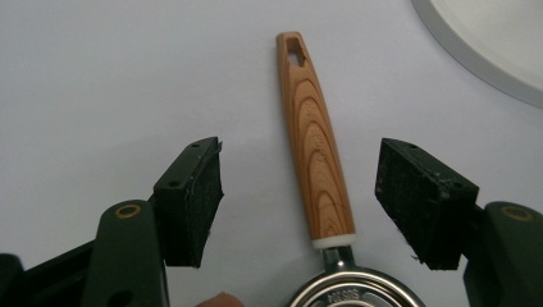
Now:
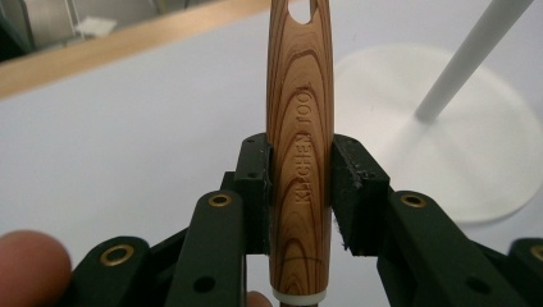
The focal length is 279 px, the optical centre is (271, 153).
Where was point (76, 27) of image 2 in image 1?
out of view
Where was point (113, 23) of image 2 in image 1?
out of view
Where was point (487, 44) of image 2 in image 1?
out of view
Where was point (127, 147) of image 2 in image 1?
out of view
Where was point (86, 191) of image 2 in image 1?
out of view
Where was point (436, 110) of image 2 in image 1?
out of view
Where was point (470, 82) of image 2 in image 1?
out of view
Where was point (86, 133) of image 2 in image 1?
out of view
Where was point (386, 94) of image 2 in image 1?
out of view
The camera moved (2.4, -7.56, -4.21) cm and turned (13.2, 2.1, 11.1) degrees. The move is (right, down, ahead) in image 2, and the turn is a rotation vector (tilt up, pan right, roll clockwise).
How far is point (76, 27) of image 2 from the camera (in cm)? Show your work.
In image 1: out of view, so can't triangulate
Estimated depth ≈ 147.6 cm
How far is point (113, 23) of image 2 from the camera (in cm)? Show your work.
In image 1: out of view, so can't triangulate
Estimated depth ≈ 148.2 cm
